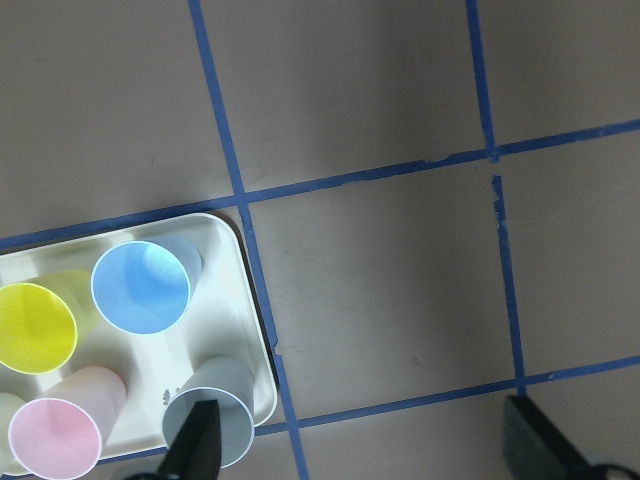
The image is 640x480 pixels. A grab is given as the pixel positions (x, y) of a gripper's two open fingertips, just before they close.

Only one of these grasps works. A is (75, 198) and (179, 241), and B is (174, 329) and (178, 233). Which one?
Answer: B

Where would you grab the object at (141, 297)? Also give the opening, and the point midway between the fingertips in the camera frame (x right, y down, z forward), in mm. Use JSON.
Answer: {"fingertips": [[113, 239], [188, 319]], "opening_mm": 90, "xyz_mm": [-143, 32, 388]}

